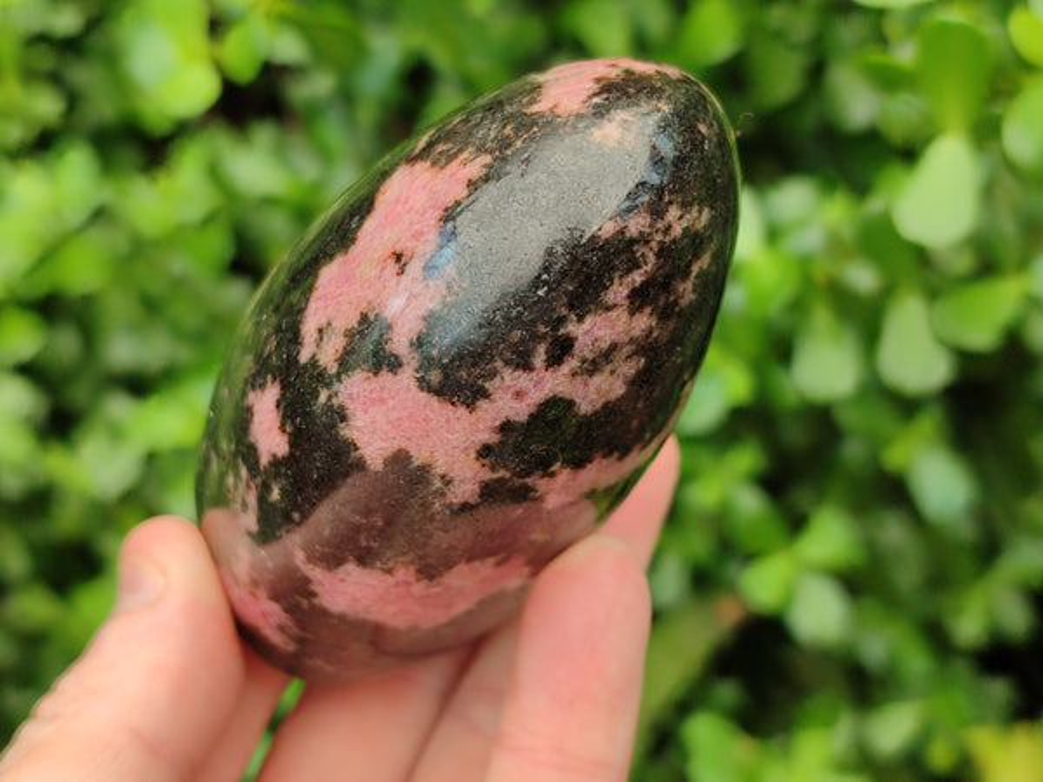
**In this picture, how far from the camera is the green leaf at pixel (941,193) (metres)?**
about 0.36 metres

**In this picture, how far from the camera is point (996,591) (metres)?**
about 0.42 metres

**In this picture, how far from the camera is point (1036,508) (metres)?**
about 0.42 metres

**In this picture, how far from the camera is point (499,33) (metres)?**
about 0.42 metres

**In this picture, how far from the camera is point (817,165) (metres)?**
about 0.45 metres

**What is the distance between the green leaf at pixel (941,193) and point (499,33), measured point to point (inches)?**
about 5 inches

